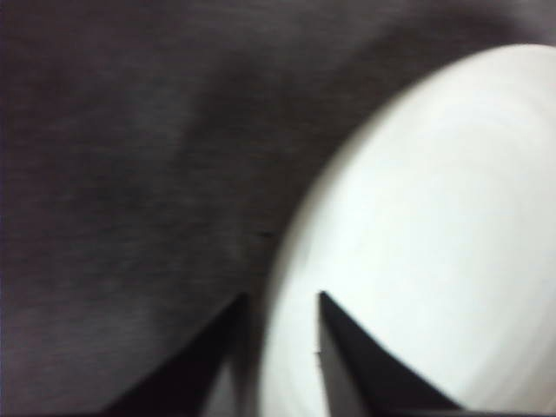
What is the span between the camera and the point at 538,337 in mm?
224

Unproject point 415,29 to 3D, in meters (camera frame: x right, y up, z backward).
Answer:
(0.046, 0.063, -0.139)

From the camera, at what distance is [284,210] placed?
0.136 meters

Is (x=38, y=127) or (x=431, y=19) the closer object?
(x=38, y=127)

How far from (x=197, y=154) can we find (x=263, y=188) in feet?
0.081

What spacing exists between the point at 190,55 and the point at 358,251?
89 millimetres

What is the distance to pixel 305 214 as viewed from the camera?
0.139m

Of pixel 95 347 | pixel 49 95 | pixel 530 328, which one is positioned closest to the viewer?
pixel 49 95

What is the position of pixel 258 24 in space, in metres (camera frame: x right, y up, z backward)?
(-0.008, 0.054, -0.116)

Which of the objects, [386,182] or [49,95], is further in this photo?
[386,182]

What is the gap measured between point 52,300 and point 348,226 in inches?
3.79

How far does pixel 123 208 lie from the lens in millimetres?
114

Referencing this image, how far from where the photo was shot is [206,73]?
113mm

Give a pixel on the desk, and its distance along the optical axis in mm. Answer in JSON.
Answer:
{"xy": [131, 174], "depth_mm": 112}

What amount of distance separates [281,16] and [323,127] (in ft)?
0.120

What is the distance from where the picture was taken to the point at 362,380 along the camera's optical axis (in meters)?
0.075

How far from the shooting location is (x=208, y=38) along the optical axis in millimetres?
111

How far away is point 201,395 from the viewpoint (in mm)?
72
